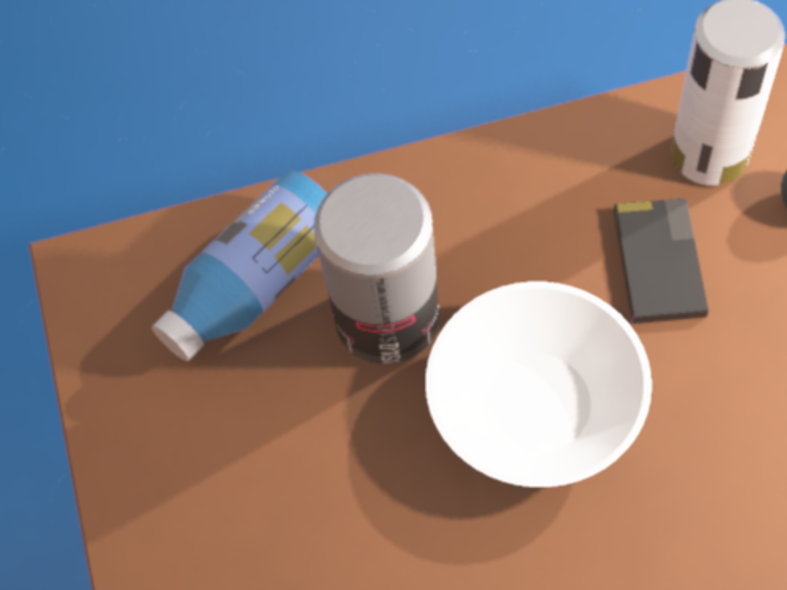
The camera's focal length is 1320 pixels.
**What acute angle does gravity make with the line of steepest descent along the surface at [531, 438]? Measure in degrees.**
90

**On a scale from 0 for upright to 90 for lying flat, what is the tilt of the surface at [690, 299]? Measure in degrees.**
90

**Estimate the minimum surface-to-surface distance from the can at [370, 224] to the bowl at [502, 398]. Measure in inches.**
0.4

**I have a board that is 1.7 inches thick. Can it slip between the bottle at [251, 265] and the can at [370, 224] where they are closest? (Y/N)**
N

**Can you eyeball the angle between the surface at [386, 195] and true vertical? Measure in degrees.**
90

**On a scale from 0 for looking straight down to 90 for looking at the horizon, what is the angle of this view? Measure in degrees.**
29

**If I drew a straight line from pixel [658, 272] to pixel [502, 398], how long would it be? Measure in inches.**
5.2

